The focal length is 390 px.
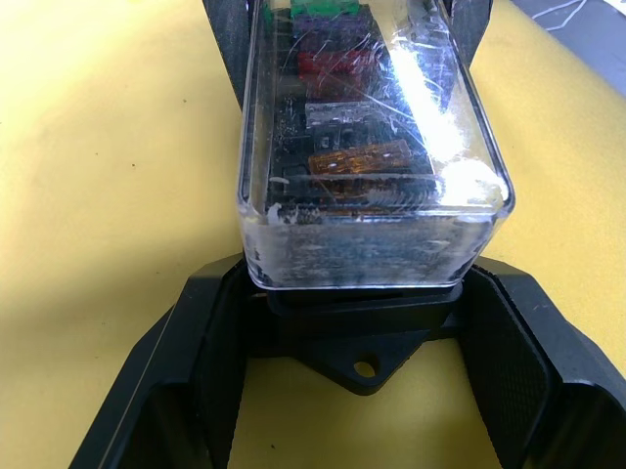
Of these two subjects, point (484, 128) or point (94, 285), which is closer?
point (484, 128)

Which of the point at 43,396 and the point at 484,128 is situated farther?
the point at 43,396

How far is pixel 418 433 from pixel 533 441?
0.026 m

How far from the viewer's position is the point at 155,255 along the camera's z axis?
107mm

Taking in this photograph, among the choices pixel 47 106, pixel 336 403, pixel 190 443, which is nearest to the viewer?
pixel 190 443

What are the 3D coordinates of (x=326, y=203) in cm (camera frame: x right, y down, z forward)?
(0.2, -0.5, 6.5)

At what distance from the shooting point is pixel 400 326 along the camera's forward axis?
0.256 feet

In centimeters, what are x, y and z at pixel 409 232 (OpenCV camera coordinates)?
(1.7, 0.0, 6.8)

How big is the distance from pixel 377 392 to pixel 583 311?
0.178 ft

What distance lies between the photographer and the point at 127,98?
0.490 feet

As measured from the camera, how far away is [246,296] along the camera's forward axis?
7.9cm

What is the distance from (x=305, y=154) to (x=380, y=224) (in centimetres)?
1.8

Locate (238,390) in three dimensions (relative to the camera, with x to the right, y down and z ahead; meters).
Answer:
(-0.015, 0.032, 0.076)

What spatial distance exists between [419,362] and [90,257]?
93 millimetres

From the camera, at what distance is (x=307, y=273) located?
7.2 cm

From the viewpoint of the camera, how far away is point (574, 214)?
0.351ft

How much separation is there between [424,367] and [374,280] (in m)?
0.032

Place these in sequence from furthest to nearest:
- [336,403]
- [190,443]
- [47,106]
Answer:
[47,106] > [336,403] > [190,443]

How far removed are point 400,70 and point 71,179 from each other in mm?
110

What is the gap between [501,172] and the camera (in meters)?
0.068

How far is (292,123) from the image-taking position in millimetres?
73

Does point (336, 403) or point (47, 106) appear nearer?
point (336, 403)

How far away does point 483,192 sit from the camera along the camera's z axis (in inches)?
2.61
